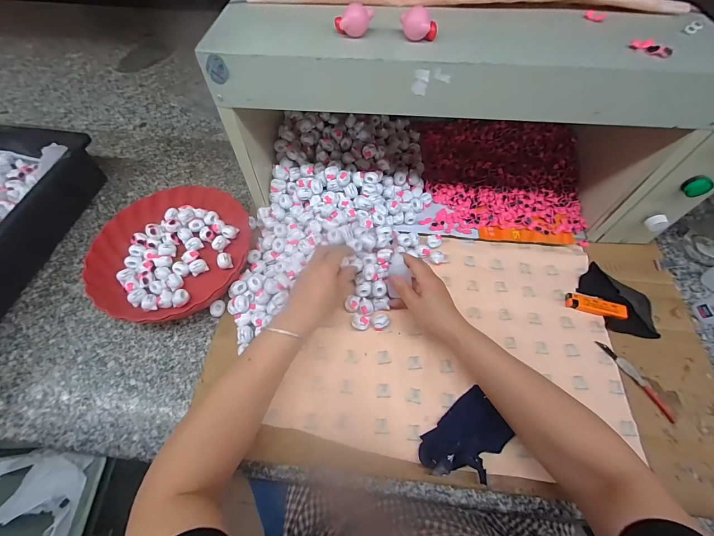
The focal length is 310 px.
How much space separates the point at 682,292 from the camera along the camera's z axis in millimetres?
488

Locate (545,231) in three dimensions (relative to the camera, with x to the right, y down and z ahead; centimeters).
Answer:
(31.6, -6.0, 52.8)

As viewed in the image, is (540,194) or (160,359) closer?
(160,359)

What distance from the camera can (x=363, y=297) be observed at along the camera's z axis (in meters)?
0.469

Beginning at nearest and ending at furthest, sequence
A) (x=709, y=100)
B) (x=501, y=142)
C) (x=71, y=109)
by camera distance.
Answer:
(x=709, y=100) → (x=501, y=142) → (x=71, y=109)

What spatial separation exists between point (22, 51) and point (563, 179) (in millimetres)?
1379

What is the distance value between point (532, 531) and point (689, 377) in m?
0.299

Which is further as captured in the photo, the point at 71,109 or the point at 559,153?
the point at 71,109

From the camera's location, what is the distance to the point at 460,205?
563mm

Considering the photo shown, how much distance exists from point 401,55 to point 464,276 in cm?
32.2

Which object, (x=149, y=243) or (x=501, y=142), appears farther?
(x=501, y=142)

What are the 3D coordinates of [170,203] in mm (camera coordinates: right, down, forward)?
(-326, -112, 549)

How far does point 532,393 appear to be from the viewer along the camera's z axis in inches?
13.51

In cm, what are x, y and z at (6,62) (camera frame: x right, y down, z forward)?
(-92.3, -54.0, 82.8)

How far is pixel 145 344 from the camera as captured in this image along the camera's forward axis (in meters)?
0.459

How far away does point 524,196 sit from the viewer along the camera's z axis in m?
0.561

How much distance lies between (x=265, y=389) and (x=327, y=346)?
0.391 ft

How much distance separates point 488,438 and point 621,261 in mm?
366

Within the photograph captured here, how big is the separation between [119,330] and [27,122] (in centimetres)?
62.5

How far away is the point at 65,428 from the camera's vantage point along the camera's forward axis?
0.400 meters

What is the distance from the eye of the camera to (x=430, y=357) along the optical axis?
44.4cm

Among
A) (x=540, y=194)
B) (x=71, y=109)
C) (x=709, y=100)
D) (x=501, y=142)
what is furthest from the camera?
(x=71, y=109)

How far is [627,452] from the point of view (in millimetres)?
296
